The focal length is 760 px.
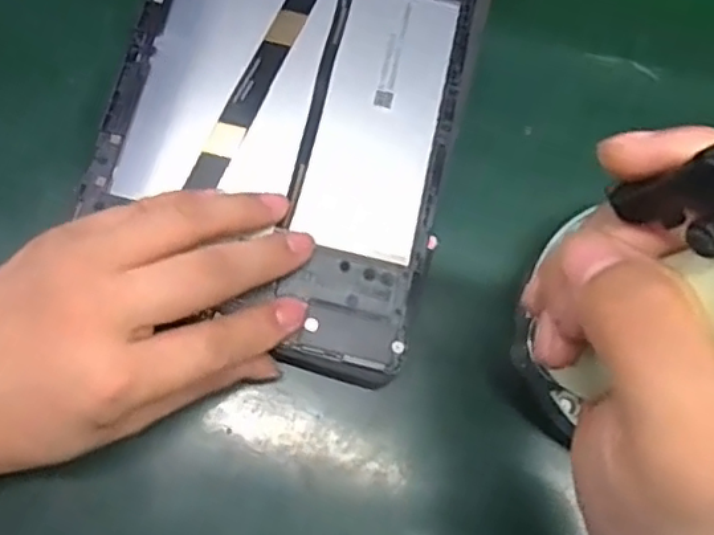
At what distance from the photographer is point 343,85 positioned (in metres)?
0.340

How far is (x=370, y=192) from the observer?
0.331 m

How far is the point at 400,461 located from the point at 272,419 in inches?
2.21

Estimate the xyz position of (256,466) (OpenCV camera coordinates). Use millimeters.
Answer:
(-43, 82, 322)

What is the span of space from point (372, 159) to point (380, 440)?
12.0cm

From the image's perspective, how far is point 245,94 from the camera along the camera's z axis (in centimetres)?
33.4

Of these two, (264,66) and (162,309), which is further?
(264,66)

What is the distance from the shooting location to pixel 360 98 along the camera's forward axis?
34.1cm

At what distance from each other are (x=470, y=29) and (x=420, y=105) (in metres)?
0.048

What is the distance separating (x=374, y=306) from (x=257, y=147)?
87 mm

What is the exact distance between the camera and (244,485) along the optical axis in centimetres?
32.0

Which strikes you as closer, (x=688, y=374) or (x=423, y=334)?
(x=688, y=374)

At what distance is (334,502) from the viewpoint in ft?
1.055

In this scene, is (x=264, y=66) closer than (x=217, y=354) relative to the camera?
No

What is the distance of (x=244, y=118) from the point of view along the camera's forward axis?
13.09 inches

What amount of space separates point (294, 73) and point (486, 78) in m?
0.090

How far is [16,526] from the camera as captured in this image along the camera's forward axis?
0.990ft

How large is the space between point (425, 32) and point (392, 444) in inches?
7.29

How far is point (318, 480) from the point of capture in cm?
32.3

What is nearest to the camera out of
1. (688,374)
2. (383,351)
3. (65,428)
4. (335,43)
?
(688,374)

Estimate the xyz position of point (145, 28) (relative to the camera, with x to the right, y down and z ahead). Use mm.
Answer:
(-98, -111, 336)

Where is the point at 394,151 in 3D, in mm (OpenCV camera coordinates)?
(16, -52, 337)

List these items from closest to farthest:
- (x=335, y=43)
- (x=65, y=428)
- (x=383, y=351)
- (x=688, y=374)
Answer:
(x=688, y=374) < (x=65, y=428) < (x=383, y=351) < (x=335, y=43)
